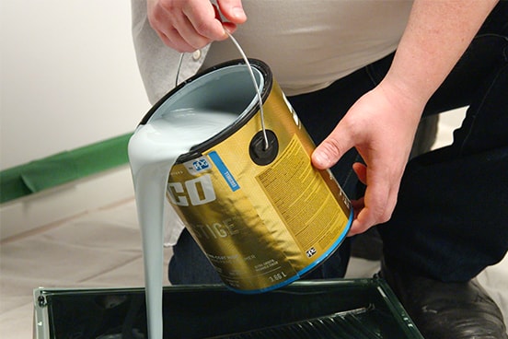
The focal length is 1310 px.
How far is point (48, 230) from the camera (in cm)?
232.6
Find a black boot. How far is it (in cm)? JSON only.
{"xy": [455, 321], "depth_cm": 178.3}
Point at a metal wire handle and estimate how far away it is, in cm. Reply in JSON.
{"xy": [252, 79], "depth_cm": 150.5}
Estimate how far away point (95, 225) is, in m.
2.355
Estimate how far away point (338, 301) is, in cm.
175.8
